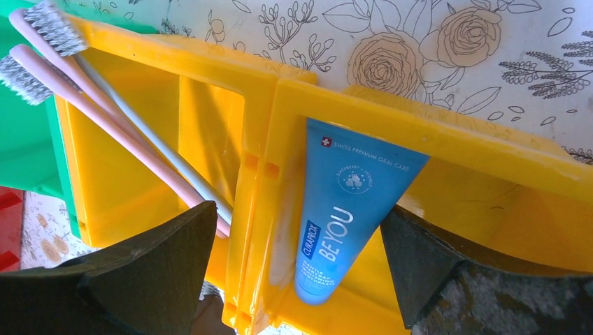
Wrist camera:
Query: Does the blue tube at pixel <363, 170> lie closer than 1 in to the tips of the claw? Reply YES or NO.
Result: NO
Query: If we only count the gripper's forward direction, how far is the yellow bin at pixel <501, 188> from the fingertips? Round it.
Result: Roughly 0.01 m.
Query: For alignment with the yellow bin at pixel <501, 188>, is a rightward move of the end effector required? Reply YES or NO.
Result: YES
